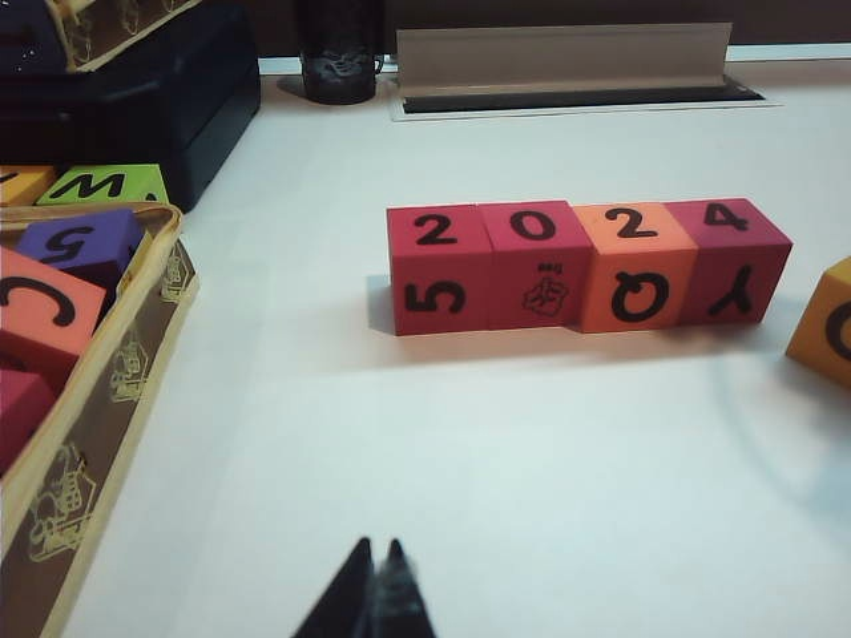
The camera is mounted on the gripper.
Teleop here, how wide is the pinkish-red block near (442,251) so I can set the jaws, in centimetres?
Something like 4.9 centimetres.
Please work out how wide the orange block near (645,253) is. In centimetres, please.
Close to 5.2 centimetres.
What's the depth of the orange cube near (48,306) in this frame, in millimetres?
255 millimetres.
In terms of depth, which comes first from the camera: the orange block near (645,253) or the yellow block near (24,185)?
The orange block sits closer.
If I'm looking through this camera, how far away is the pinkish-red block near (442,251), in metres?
It's 0.296 metres away.
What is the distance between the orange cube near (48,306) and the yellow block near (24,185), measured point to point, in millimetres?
Around 139 millimetres, point to point.
